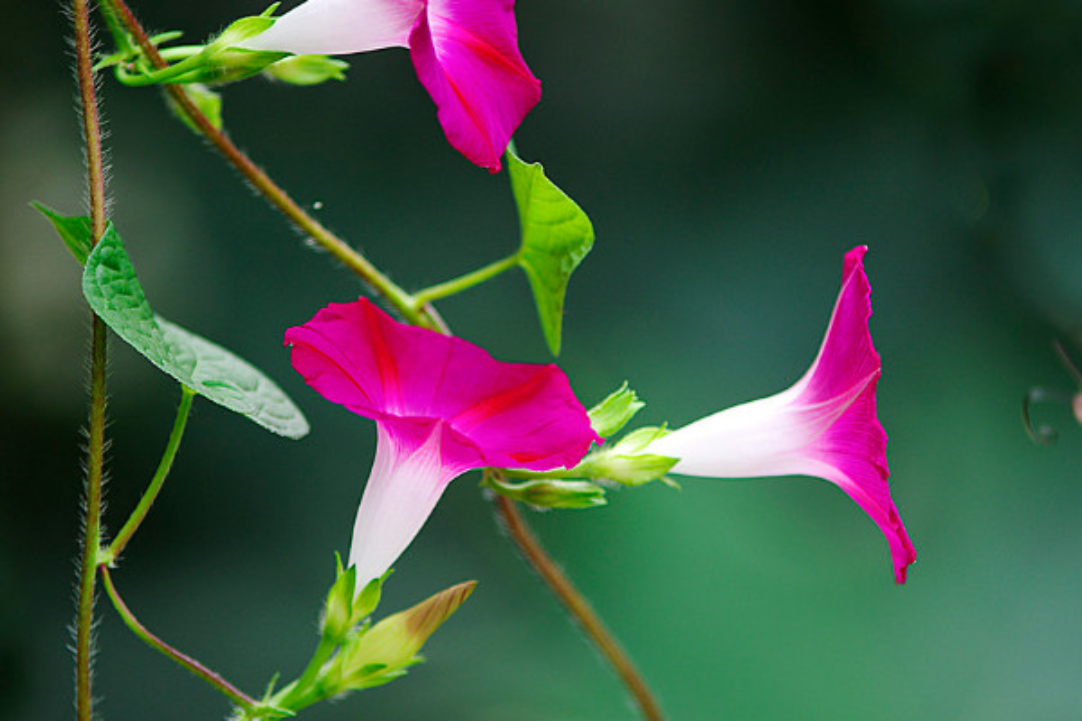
[request] Depth estimate for the green stem at 154,480, please.
[reply] 218 mm from the camera.
[request] For a two-finger grasp, how wide is the green stem at 154,480?
[reply] Around 2 mm, I'd say.
[request] Longest side of the green stem at 154,480 — how long?
[reply] 28 mm or so.
